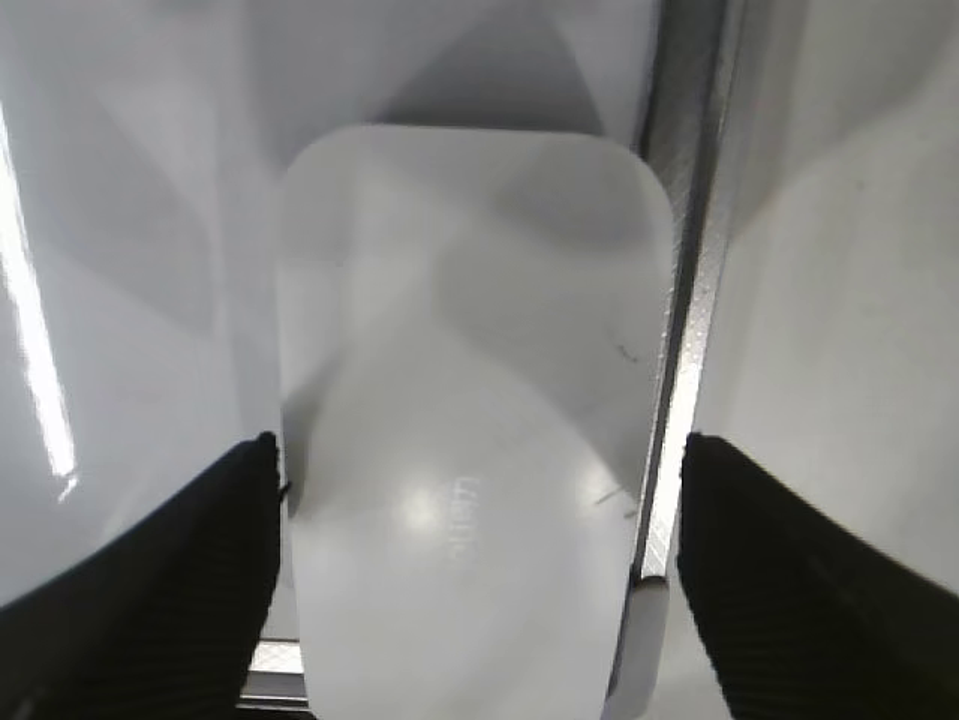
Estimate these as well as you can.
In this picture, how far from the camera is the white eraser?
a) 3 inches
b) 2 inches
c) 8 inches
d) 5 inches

d

